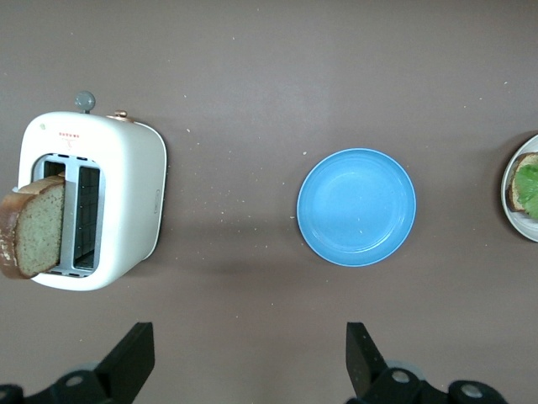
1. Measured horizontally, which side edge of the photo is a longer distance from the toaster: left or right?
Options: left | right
right
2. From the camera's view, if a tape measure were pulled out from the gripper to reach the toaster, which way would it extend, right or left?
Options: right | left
left
